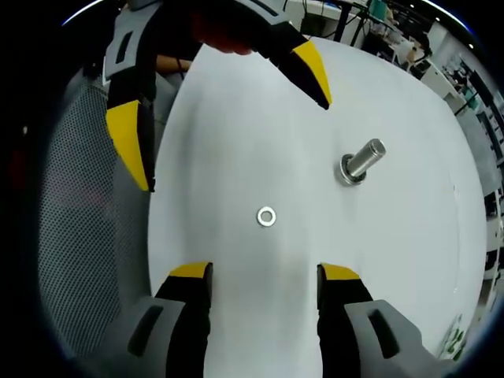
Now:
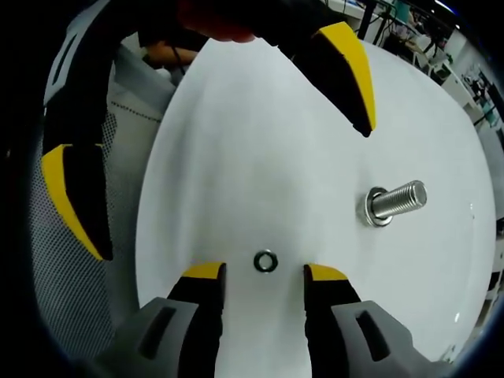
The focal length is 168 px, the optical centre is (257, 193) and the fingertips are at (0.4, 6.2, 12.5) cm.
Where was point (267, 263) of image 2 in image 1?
[267, 217]
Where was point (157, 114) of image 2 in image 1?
[161, 116]
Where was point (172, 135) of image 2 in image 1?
[177, 131]
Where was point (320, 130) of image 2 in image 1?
[299, 113]
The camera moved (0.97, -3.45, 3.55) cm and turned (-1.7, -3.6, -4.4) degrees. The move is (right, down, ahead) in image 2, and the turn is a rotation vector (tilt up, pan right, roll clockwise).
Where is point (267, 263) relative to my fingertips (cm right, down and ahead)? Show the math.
Same point in image 1: (267, 217)
Lens distortion: small
Corrected for the turn = (267, 217) rotated by (1.7, 3.6, 4.4) degrees = (276, 213)
Parallax in y = 213 - 263 = -50 px
Pixels from centre = 213 - 193 = 20 px
Depth = (focal length * move down - pixels from centre * move ahead) / parallax = (168 * (-3.45) - 20 * 3.55) / (-50) = (-579.6 - 71) / (-50) = -650.6 / (-50) = 13.0 cm
Right of the camera ~ 0.8 cm
Down from the camera ~ 5.8 cm
Offset = (right, down, depth) - fingertips = (0.8, 5.8, 13.0) - (0.4, 6.2, 12.5) = (0.4, -0.4, 0.5) cm
Between the fingers? yes
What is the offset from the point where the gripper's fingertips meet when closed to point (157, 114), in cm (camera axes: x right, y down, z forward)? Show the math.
Same point in image 1: (161, 116)
Lens distortion: large, but it mostly cancels out here
Corrected for the turn = (161, 116) rotated by (1.7, 3.6, 4.4) degrees = (179, 106)
Parallax in x = 179 - 157 = 22 px
Pixels from centre = 179 - 257 = -78 px
Depth = (focal length * move right - pixels from centre * move ahead) / parallax = (168 * 0.97 - (-78) * 3.55) / 22 = (162.96 - (-276.9)) / 22 = 439.86 / 22 = 20.0 cm
Right of the camera ~ -15.1 cm
Down from the camera ~ -11.9 cm
Offset = (right, down, depth) - fingertips = (-15.1, -11.9, 20.0) - (0.4, 6.2, 12.5) = (-15.5, -18.1, 7.5) cm
Between the fingers? no
